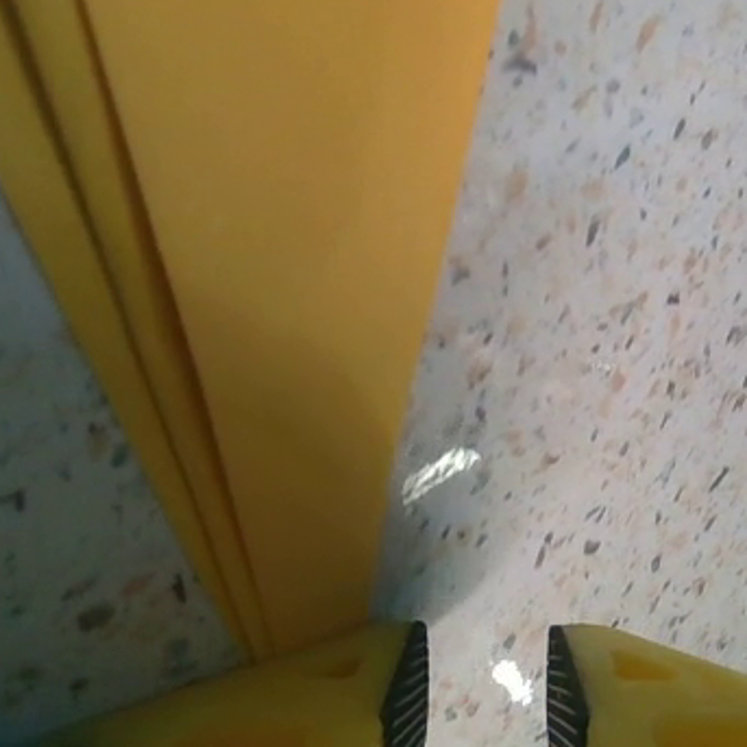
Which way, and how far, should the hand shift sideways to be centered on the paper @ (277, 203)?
left by 1.5 centimetres
